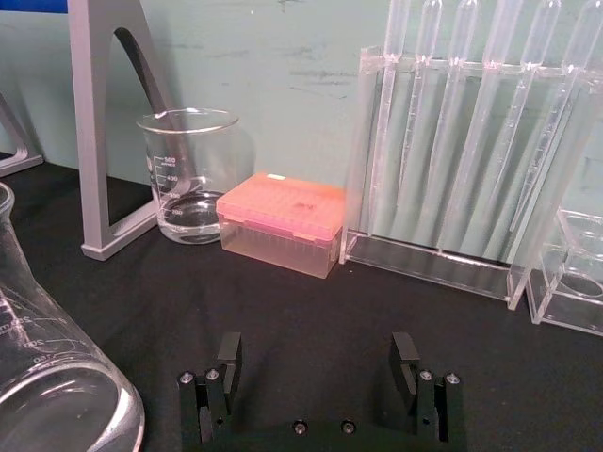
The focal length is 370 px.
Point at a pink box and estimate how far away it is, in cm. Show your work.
Location: (279, 220)
Edge pixels: (217, 210), (340, 234)
Apparent size = √((340 − 217)² + (234 − 210)²) = 125 px
Actual size ≈ 11.8 cm
Depth = focal length × actual size / apparent size = 370 × 11.8 / 125 = 34.9 cm
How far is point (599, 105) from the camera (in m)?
0.239
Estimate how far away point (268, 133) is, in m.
0.400
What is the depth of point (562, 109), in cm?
28.2
